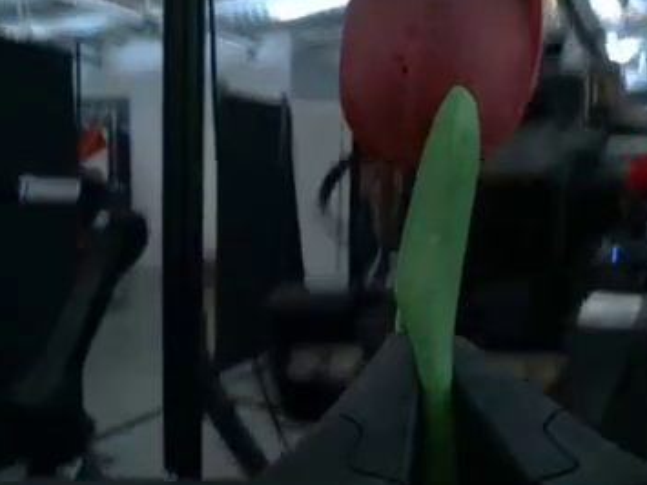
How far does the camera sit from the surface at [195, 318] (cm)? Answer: 62.9
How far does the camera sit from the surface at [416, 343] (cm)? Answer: 9.6
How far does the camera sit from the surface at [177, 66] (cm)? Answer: 60.3
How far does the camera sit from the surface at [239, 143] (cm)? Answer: 324.8
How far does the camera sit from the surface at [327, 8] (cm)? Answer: 485.2
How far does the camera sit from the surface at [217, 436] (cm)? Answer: 68.9
